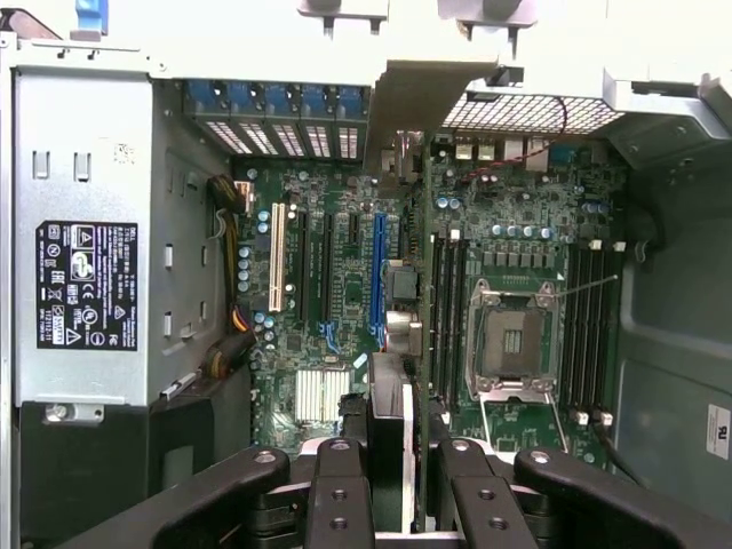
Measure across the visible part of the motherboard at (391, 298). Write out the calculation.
Real size ≈ 31.7 cm
Endpoints: (238, 294), (616, 306)
Size in pixels = sqrt((616 - 238)^2 + (306 - 294)^2) = 378 px
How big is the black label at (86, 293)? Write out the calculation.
Real size ≈ 6.4 cm
Endpoints: (86, 221), (86, 349)
Size in pixels = 349 - 221 = 128 px
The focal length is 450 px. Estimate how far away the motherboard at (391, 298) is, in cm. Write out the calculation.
Depth = focal length * real size / size in pixels = 450 * 31.7 / 378 = 37.7 cm
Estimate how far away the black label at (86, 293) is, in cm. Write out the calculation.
Depth = focal length * real size / size in pixels = 450 * 6.4 / 128 = 22.5 cm
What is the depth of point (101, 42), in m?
0.219
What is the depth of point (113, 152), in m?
0.221
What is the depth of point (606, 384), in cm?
38.0
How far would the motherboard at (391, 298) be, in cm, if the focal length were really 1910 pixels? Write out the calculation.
Depth = focal length * real size / size in pixels = 1910 * 31.7 / 378 = 160.2 cm
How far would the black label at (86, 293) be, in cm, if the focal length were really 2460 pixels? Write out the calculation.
Depth = focal length * real size / size in pixels = 2460 * 6.4 / 128 = 123.0 cm
